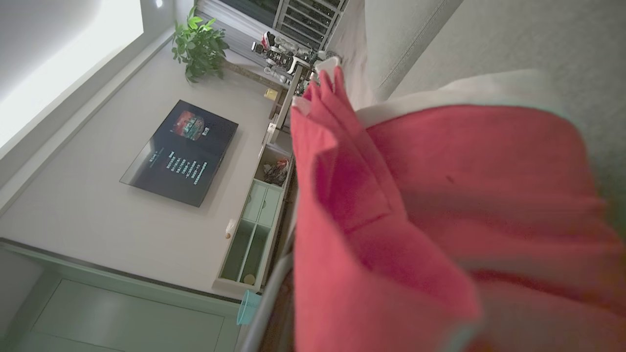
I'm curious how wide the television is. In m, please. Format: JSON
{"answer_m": 0.8}
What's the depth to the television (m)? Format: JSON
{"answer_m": 2.5}
